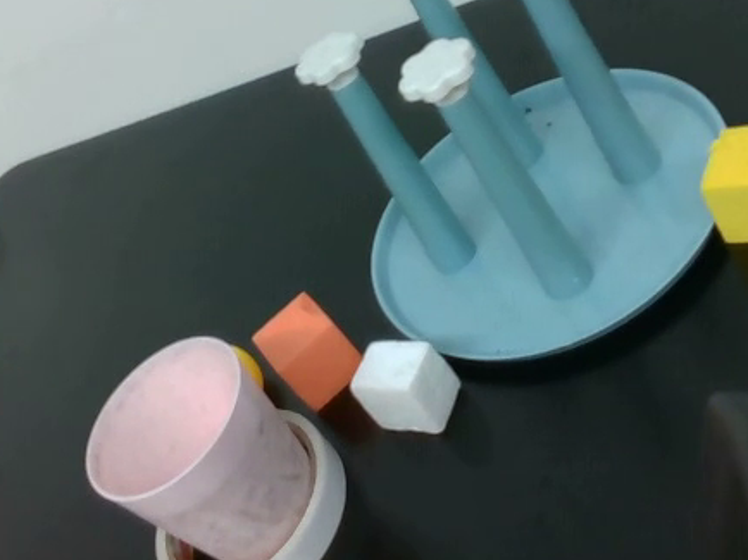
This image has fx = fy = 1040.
Prompt: Does the cup measure less than 8cm from side to side?
Response: yes

Prompt: The orange block width? Round it.
Response: 4cm

Prompt: Check the length of the cup. Round it.
Response: 9cm

Prompt: So how far is the cup at x=199, y=417 from the orange block at x=302, y=343? Round it.
Response: 5cm

